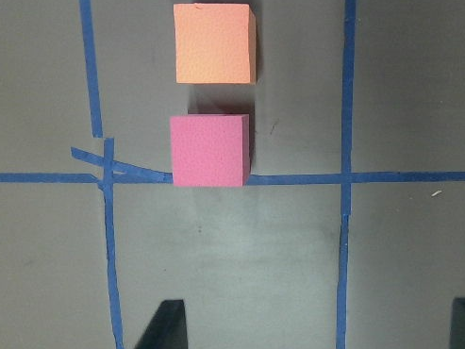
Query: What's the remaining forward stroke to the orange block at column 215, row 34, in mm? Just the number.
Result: 214
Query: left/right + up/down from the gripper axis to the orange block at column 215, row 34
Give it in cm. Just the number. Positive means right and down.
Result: [-7.2, -12.5]
